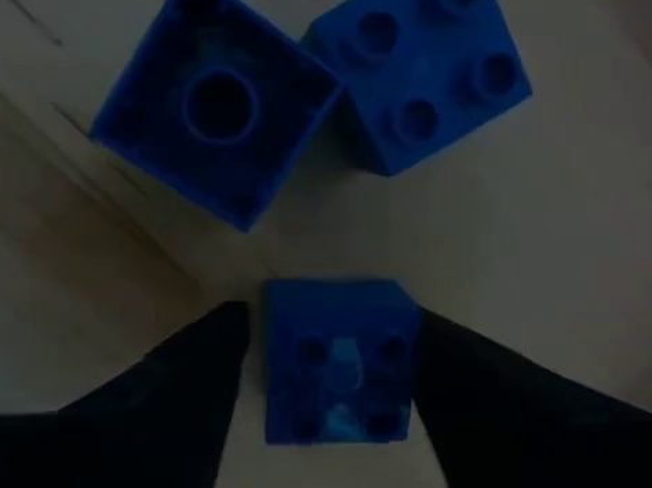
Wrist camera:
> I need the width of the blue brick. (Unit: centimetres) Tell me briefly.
Roughly 2.9 cm.
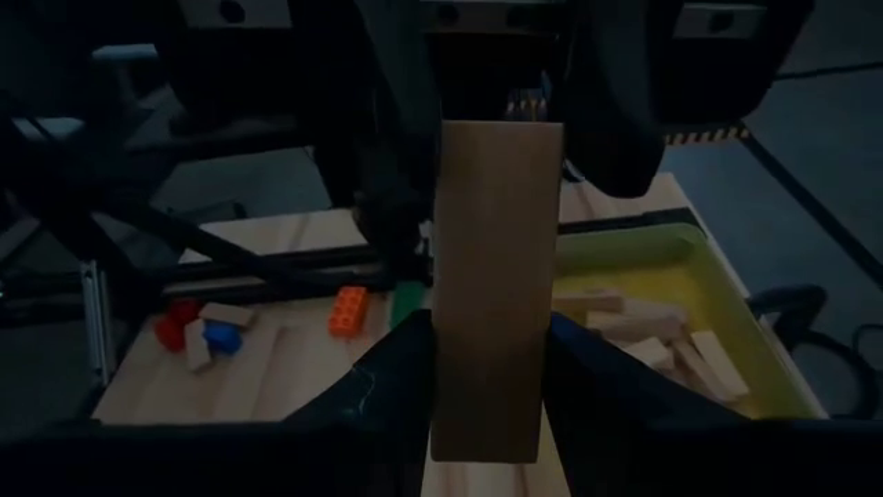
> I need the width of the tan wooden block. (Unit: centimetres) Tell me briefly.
Roughly 2.4 cm.
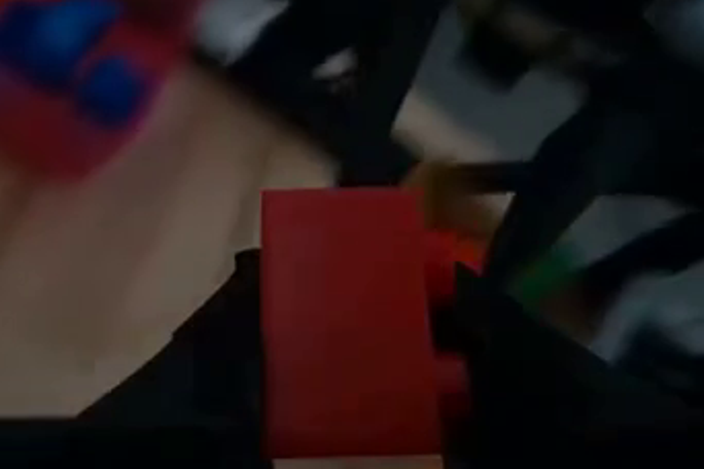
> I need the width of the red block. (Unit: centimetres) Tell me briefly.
Roughly 1.9 cm.
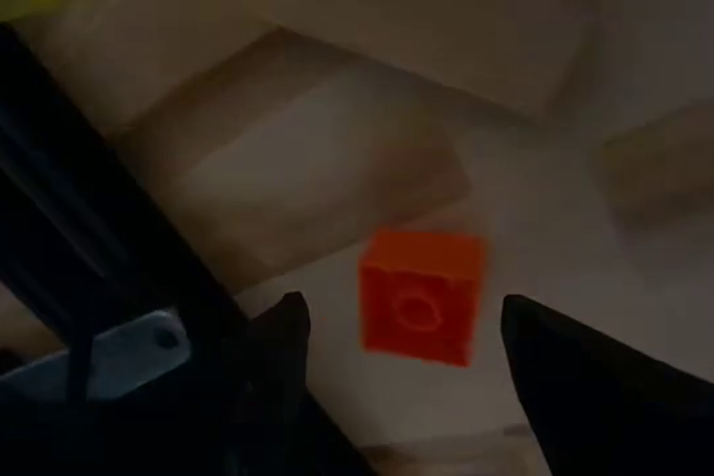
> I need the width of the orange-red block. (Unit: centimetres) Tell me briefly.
Roughly 3.2 cm.
